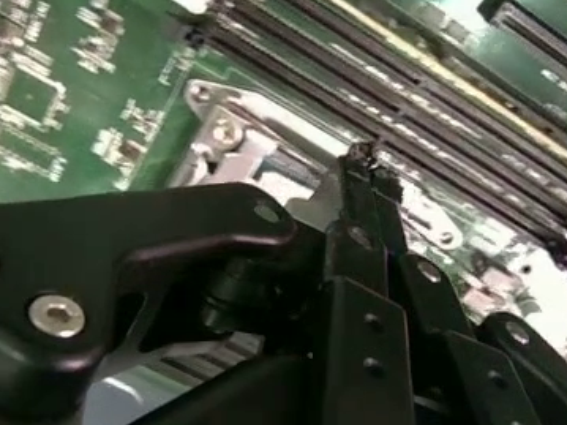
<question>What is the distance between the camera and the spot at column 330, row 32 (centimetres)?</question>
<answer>17.8 cm</answer>
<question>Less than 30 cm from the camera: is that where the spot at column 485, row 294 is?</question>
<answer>Yes</answer>
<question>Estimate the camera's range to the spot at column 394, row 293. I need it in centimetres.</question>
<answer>11.8 cm</answer>
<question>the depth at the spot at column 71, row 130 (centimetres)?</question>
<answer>20.3 cm</answer>
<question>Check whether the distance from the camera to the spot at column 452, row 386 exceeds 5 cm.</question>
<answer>Yes</answer>
